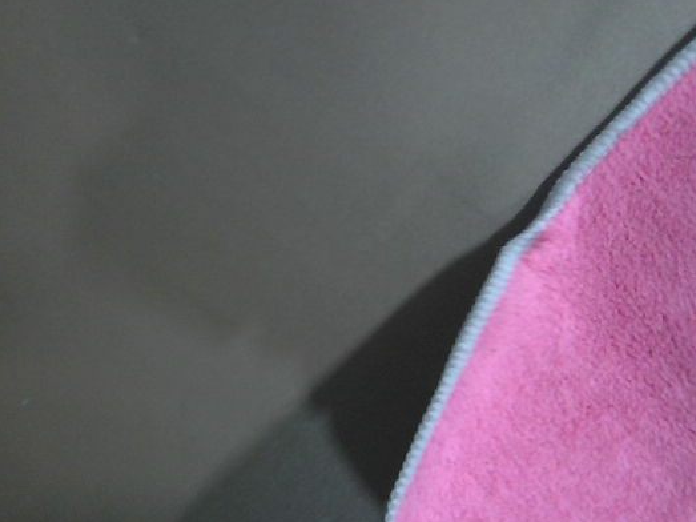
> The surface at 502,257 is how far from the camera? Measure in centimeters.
21 centimeters
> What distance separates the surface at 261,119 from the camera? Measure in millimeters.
201 millimeters
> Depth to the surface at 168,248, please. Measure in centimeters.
20 centimeters
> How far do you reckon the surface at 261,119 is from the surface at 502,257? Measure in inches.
4 inches
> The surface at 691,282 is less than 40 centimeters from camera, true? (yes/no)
Yes
